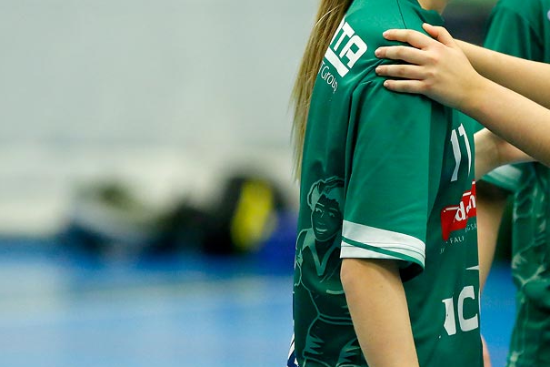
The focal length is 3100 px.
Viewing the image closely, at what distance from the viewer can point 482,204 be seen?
682cm

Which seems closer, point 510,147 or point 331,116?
point 331,116

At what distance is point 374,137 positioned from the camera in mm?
4729

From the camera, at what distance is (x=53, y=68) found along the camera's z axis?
2377cm

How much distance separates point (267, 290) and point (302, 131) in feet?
45.6

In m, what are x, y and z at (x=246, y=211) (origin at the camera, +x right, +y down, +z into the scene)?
(-0.19, 0.19, 21.36)

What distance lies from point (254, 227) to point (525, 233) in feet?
47.2

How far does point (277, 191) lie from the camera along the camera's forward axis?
70.9 feet

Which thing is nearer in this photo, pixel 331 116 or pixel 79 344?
pixel 331 116

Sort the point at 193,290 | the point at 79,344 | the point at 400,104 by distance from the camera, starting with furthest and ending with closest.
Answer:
the point at 193,290
the point at 79,344
the point at 400,104

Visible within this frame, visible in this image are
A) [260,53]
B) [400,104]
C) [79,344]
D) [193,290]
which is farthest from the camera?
[260,53]

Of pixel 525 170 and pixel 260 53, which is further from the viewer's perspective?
pixel 260 53

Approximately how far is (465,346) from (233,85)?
18.2 metres

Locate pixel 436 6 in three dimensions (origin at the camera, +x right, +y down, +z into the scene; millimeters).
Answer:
(278, -303, 5306)

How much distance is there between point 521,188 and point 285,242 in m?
13.8

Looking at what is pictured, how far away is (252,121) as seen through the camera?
76.4ft

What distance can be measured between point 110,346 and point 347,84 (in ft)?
36.4

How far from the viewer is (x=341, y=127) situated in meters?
4.86

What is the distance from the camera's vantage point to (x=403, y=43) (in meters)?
4.81

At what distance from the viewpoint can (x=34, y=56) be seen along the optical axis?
23841 mm

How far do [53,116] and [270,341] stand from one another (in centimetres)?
817

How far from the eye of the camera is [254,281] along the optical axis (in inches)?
785

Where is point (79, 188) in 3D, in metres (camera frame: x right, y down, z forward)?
(-1.43, 0.03, 22.76)
